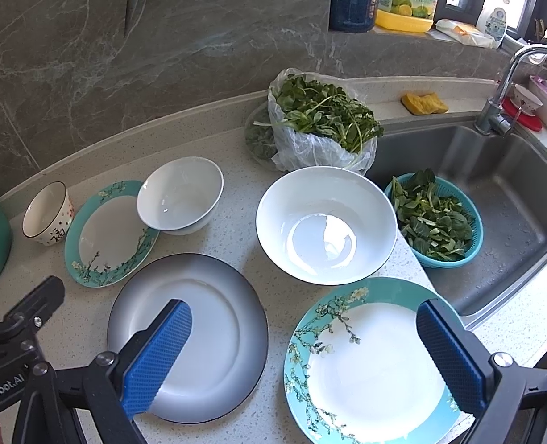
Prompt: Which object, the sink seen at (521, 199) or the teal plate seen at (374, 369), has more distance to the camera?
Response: sink

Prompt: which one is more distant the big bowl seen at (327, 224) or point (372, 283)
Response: big bowl seen at (327, 224)

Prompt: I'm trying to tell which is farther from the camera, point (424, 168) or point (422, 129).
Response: point (424, 168)

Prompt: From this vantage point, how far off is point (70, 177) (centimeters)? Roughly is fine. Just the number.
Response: 43

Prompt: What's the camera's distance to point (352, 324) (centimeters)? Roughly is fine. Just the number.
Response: 28

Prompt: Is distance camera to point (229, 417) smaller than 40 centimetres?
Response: Yes

